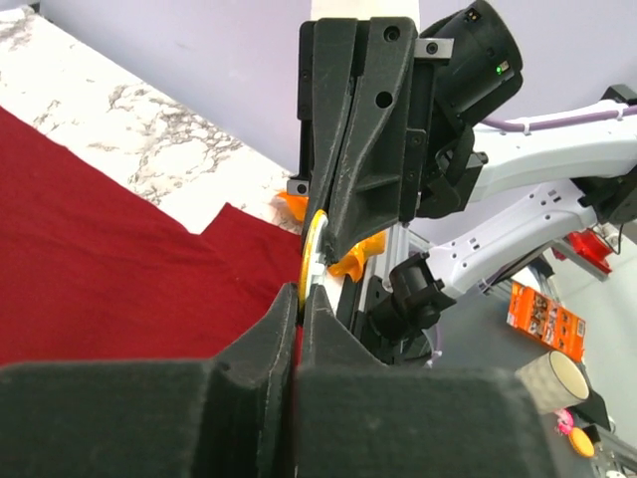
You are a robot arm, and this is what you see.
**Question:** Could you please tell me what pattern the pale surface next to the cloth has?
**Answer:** It has a marble-like pattern of grey and brownish veins on white.

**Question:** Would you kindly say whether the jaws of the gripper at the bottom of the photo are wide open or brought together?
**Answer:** They are brought together at their tips.

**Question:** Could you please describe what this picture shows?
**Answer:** A black gripper in the foreground meets another robot arm's gripper at a small yellow and white object, beside a marble-patterned surface partly covered by red cloth.

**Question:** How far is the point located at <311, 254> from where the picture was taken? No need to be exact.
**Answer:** About 5 inches

